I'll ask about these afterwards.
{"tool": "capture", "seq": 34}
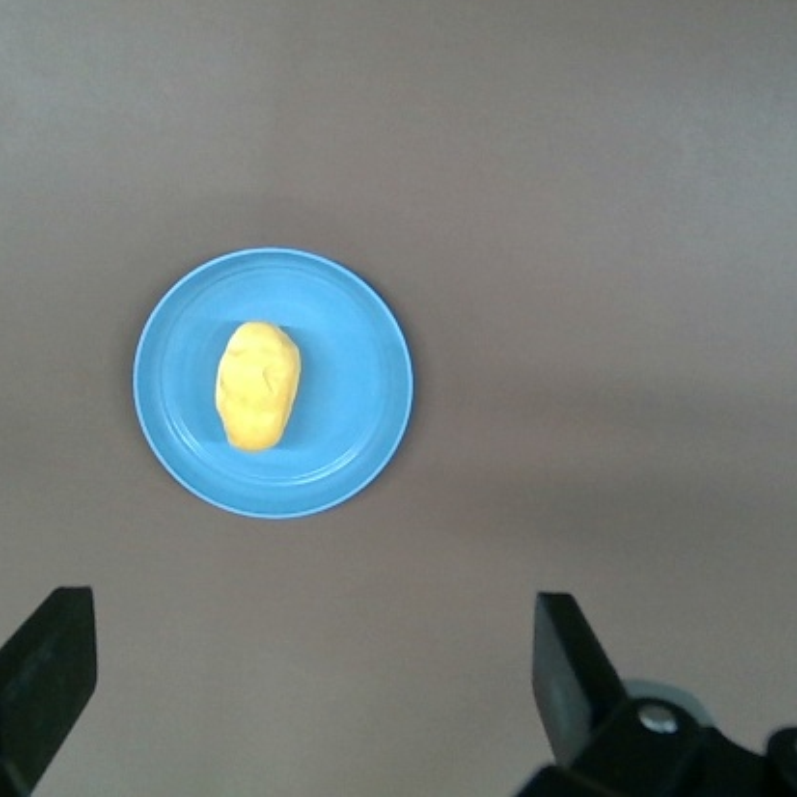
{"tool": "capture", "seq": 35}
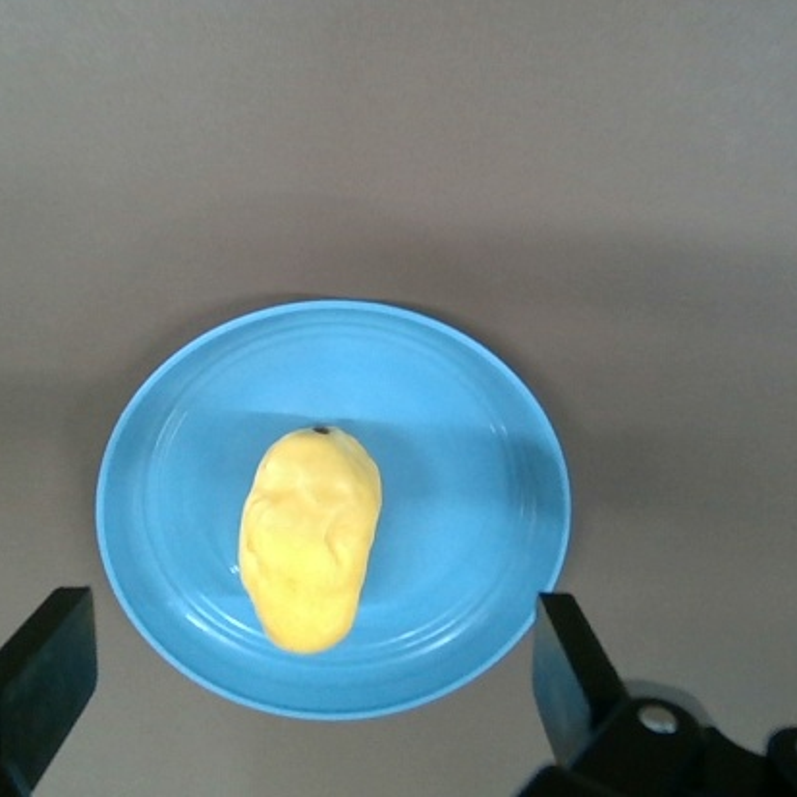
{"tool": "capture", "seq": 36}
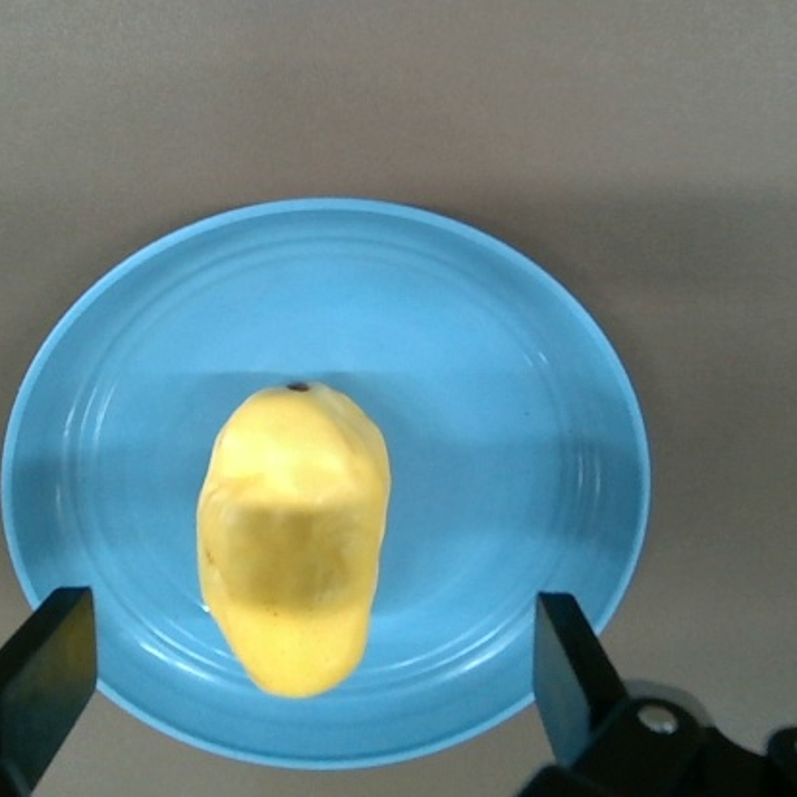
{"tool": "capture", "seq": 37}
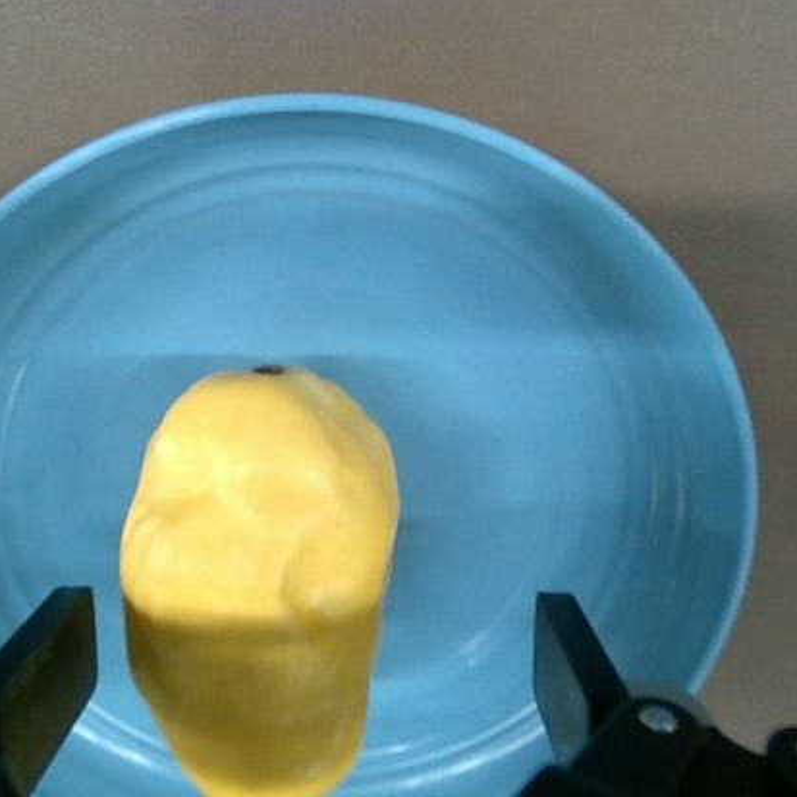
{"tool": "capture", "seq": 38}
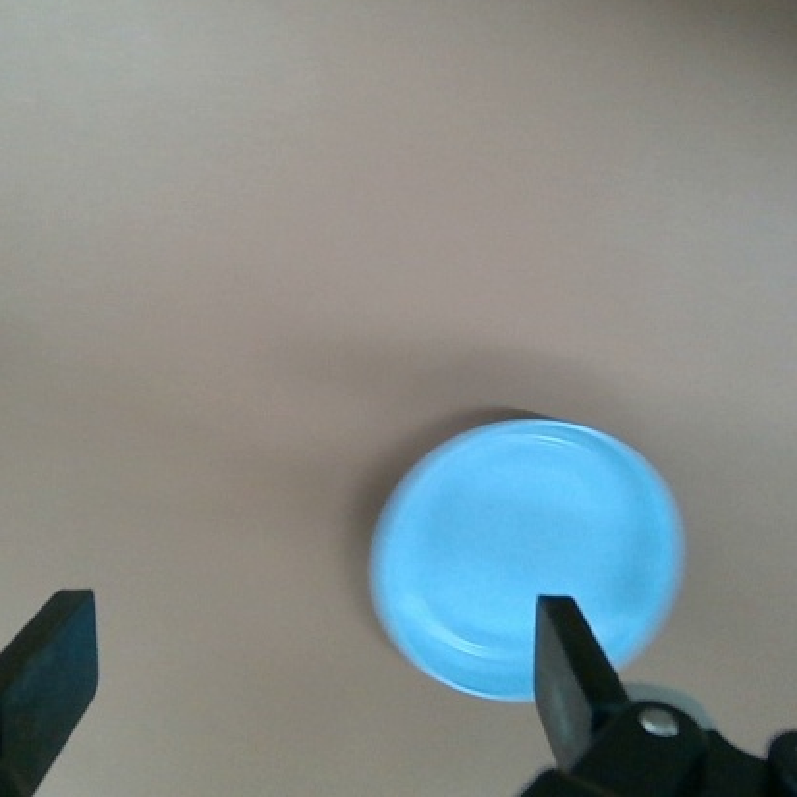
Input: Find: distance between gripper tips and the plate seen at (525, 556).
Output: The Euclidean distance from the gripper fingertips to the plate seen at (525, 556) is 14.5 in.
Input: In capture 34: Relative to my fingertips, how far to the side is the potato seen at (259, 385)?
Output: Laterally, the potato seen at (259, 385) lies away from the gripper tips by 2.4 in to the left.
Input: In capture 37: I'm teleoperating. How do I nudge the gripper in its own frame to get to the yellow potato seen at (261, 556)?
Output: The gripper-frame move from the fingertips to the yellow potato seen at (261, 556) is 0.3 in to the left, 1.0 in up and 1.3 in back.
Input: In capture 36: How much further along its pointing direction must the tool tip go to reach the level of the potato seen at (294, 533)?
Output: The forward offset of the potato seen at (294, 533) from the gripper's fingertips along the gripper's axis is 1.1 in.
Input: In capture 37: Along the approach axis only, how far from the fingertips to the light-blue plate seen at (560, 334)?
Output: In the gripper's forward direction, the gap from the tips to the light-blue plate seen at (560, 334) measures 0.5 in.
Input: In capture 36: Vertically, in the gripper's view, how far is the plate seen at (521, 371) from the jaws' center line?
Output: Seen from the wrist camera, the plate seen at (521, 371) sits off the gripper axis vertically, at 1.6 in up.
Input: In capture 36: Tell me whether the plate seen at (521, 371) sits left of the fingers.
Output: No.
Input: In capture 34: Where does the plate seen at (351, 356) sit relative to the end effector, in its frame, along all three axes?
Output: Relative to the gripper's fingertips, the plate seen at (351, 356) is positioned 0.0 in to the right, 0.0 in up and 15.2 in forward.
